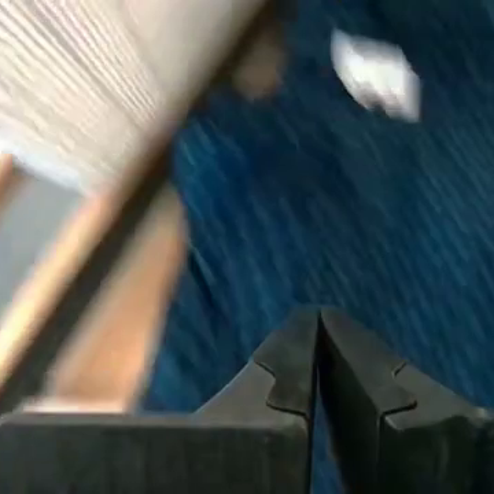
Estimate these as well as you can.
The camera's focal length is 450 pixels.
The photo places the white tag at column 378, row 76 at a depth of 28cm.
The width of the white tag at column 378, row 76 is 6cm.
